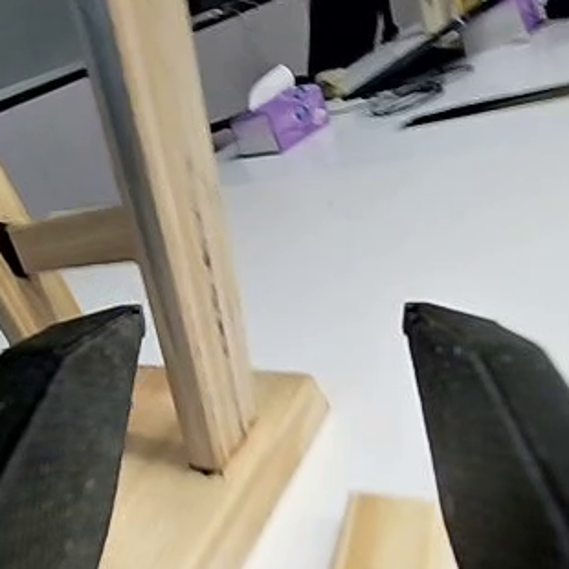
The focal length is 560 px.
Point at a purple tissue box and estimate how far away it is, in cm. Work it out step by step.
Pixel: (292, 116)
Edge pixels: (239, 145), (323, 100)
Size in the image = √((323 - 239)² + (145 - 100)²) = 95 px
Actual size ≈ 13.8 cm
Distance = focal length · actual size / size in the image = 560 · 13.8 / 95 = 81.3 cm
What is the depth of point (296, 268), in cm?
43.7
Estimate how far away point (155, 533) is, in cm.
22.2
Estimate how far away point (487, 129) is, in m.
0.555
